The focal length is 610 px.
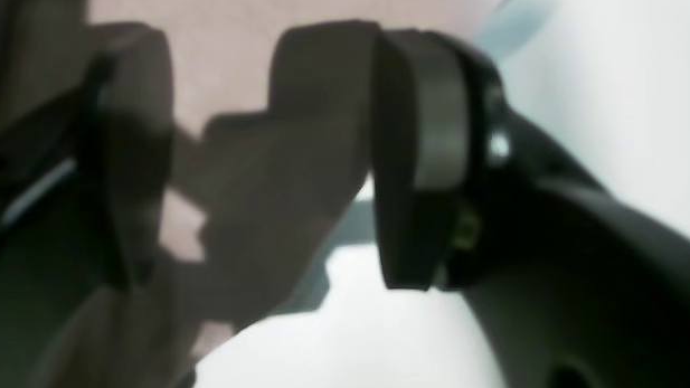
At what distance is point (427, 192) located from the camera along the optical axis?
8.7 centimetres

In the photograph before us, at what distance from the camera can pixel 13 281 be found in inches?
2.84

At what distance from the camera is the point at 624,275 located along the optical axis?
6.7 centimetres

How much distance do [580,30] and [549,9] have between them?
0.01 metres

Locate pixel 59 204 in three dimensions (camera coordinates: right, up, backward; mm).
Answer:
(-38, -1, -79)

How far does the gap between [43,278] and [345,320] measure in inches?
4.08

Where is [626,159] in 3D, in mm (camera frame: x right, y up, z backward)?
(83, 11, -189)

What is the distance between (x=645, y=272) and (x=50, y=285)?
0.07m

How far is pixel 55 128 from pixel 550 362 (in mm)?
72

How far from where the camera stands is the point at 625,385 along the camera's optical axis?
0.221 feet

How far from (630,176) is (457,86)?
0.12 metres

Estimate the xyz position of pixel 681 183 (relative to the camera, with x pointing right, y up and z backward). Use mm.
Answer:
(102, 4, -196)

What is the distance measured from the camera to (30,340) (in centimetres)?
7.8

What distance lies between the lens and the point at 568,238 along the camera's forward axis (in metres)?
0.07

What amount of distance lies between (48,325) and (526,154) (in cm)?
6.9

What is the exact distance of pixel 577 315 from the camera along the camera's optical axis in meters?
0.07

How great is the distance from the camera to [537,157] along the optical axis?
0.08 m

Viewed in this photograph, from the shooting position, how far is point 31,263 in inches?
2.96

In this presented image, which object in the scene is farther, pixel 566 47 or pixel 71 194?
pixel 566 47
